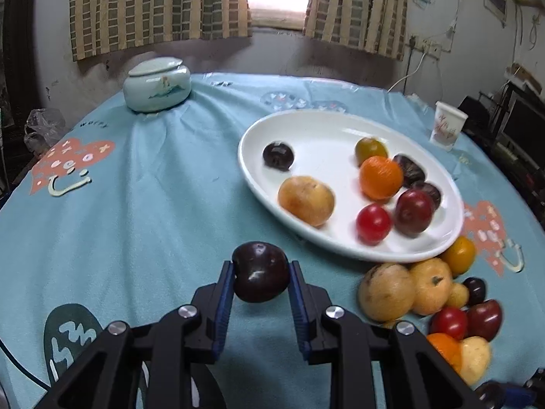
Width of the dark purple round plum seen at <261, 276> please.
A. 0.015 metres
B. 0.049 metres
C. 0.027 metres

C

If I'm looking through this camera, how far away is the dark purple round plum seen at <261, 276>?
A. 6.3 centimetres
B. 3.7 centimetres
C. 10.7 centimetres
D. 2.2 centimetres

C

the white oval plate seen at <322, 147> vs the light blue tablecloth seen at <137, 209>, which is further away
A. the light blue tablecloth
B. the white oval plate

B

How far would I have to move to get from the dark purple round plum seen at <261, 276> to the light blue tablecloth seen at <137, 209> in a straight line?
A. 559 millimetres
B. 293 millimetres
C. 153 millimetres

C

